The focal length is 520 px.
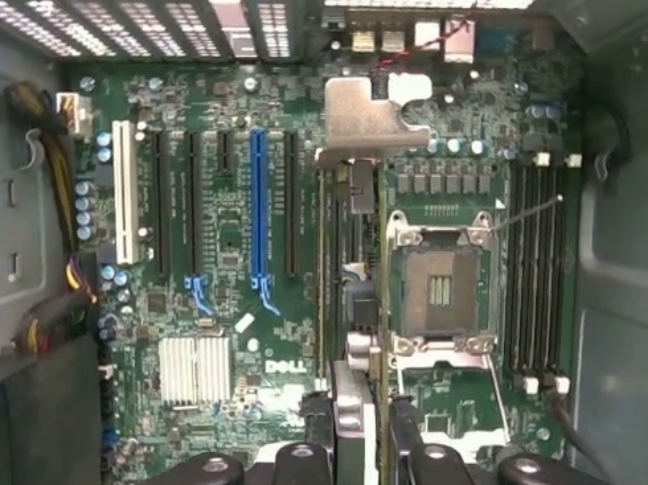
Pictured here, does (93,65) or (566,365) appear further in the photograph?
(566,365)

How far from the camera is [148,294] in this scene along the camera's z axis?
33.0 centimetres

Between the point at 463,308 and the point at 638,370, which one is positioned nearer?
the point at 638,370

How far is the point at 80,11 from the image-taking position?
0.780 ft

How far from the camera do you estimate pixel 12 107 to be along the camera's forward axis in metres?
0.267

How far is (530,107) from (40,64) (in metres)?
0.296

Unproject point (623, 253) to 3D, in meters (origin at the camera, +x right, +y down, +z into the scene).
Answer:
(0.172, 0.006, 0.296)

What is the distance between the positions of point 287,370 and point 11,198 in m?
0.187

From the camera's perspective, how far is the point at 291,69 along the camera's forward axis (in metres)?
0.326

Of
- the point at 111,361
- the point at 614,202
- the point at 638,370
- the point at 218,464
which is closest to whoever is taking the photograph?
the point at 218,464

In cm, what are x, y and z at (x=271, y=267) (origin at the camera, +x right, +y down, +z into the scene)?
(-3.3, 1.6, 33.1)

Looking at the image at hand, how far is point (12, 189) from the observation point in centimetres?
27.0

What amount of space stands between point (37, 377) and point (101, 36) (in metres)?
0.176

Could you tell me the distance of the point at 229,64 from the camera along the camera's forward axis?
0.324 m

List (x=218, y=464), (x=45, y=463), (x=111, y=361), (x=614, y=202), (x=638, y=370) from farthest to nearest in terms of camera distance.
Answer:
(x=111, y=361), (x=614, y=202), (x=638, y=370), (x=45, y=463), (x=218, y=464)

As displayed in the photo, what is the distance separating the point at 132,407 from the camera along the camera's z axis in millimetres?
333

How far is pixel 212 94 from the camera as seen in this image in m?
0.325

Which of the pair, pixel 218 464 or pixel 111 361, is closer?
pixel 218 464

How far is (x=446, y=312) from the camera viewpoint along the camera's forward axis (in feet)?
1.101

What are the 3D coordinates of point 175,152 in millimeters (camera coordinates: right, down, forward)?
(-92, -56, 325)

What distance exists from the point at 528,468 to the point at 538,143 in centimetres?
26.7

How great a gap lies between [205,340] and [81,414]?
0.081 meters

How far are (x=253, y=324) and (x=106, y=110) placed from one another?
16.1 centimetres
